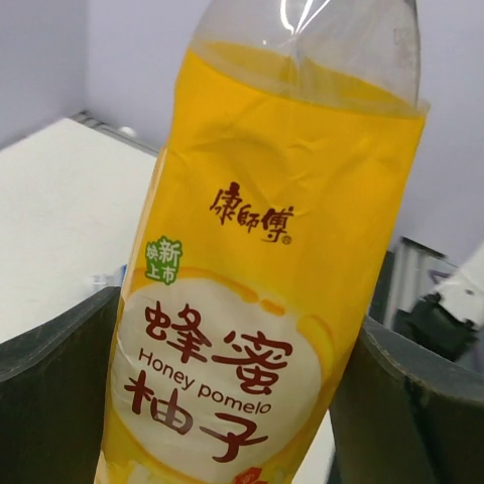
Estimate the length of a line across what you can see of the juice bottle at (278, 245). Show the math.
True size ≈ 4.9 cm
Edge pixels: (144, 210), (377, 272)
Apparent size = sqrt((377 - 144)^2 + (272 - 210)^2) = 241 px
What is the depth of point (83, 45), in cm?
87.6
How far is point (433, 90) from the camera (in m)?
0.691
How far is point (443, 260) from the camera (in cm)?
85.3
